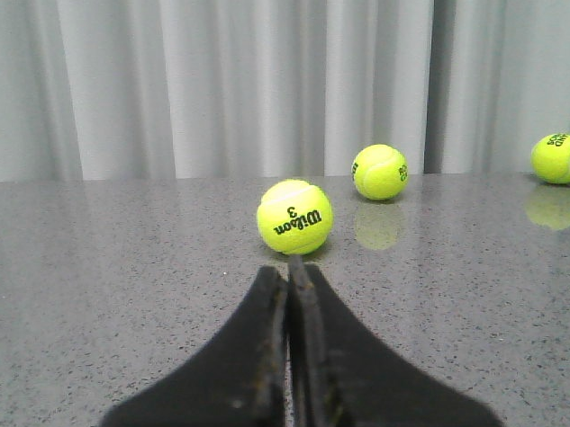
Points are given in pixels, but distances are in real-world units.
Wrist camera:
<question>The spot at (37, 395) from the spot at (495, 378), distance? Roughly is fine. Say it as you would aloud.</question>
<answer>Twenty-five centimetres.</answer>
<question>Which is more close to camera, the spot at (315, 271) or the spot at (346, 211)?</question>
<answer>The spot at (315, 271).</answer>
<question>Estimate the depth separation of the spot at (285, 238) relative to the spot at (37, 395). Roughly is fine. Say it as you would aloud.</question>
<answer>Thirteen centimetres.</answer>
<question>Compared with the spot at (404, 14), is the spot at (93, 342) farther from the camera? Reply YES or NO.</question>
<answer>NO.</answer>
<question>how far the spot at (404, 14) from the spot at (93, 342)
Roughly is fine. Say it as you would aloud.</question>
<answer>Fifty-five centimetres.</answer>
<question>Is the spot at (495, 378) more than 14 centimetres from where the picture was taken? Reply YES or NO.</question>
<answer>YES.</answer>
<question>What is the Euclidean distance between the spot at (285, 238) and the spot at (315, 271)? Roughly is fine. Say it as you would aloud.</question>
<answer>Twenty-six centimetres.</answer>
